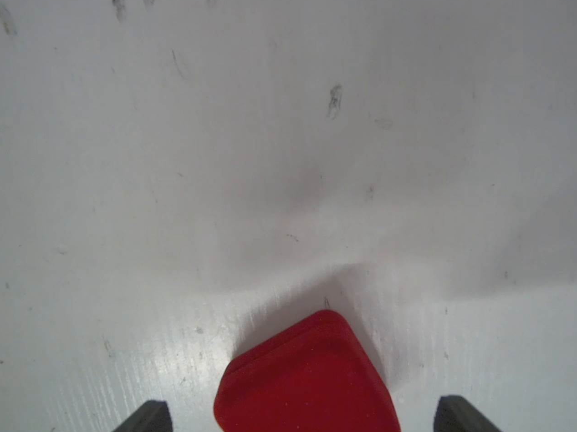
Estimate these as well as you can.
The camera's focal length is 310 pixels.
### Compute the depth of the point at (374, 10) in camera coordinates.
Approximately 0.103 m.

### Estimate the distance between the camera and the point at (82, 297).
It's about 0.127 m away.

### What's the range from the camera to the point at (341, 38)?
Approximately 0.105 m.

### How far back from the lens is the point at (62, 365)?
Estimated at 0.134 m.

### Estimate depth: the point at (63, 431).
Maybe 0.143 m.

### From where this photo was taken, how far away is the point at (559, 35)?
0.103 m.

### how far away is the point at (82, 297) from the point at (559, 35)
Roughly 0.196 m in a straight line.

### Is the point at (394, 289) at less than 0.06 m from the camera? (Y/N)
N

